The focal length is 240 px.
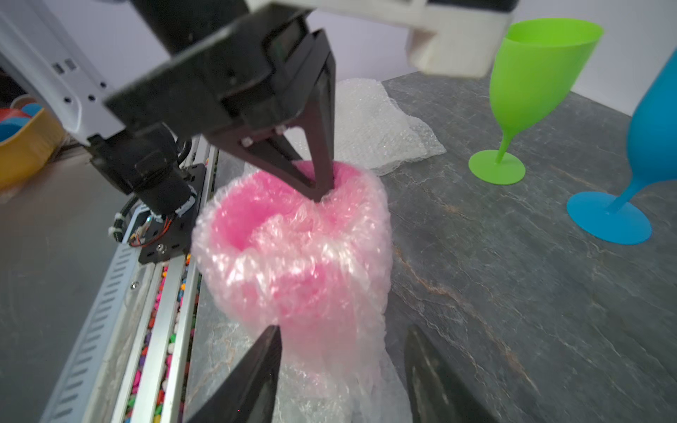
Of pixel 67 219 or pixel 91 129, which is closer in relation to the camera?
pixel 91 129

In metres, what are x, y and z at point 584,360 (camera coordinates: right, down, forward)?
(0.207, 0.122, 0.200)

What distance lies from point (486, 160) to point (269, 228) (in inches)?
14.26

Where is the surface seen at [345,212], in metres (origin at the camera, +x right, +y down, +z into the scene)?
(0.003, 0.003, 0.131)

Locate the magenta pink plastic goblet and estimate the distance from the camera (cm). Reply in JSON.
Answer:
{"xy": [235, 219], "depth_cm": 12.9}

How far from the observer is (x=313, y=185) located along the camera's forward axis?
0.468ft

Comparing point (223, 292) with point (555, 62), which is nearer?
point (223, 292)

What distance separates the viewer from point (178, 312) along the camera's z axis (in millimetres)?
289

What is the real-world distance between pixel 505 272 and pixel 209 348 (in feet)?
1.067

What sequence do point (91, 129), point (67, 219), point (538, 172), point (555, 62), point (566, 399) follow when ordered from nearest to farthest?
point (566, 399)
point (555, 62)
point (91, 129)
point (538, 172)
point (67, 219)

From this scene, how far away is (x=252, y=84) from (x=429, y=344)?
0.330ft

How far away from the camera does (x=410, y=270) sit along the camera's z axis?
274mm

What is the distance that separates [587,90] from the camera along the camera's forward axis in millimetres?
460

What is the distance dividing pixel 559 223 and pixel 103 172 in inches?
21.64

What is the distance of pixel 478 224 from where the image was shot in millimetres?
300

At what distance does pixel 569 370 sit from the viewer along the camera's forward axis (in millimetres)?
198

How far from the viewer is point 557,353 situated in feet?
0.677

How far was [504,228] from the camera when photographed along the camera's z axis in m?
0.291
